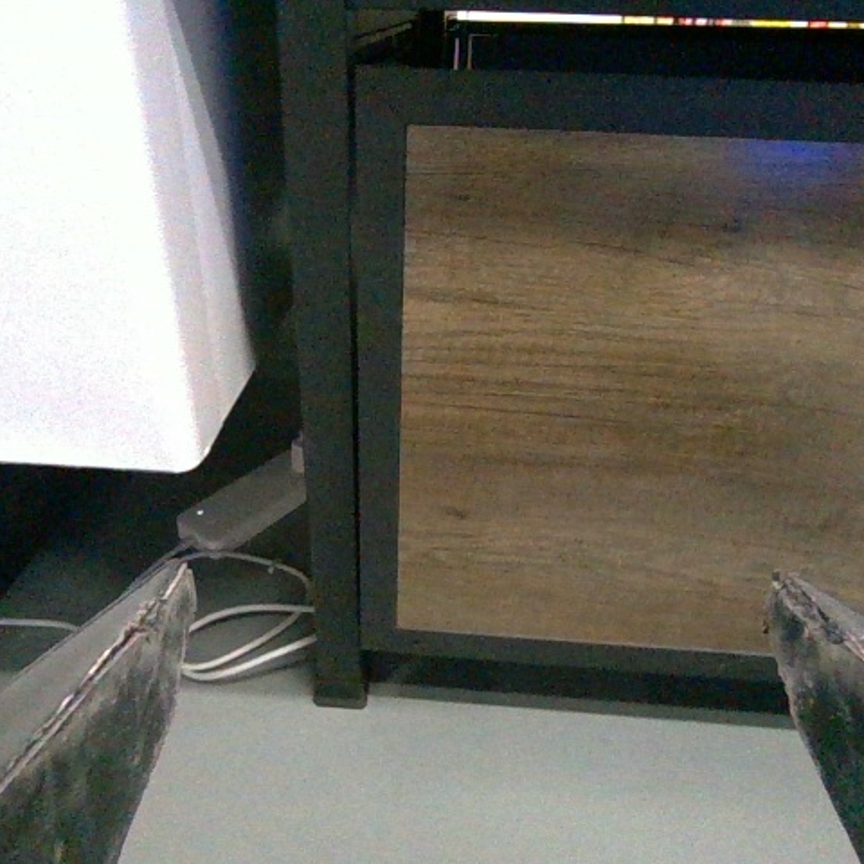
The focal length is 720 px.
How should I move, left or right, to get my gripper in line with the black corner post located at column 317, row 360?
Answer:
Left
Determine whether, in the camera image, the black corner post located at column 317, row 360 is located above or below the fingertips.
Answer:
Above
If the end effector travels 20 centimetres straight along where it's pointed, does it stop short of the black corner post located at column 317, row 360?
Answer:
Yes
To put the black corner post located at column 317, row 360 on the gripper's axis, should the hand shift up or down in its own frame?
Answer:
Down
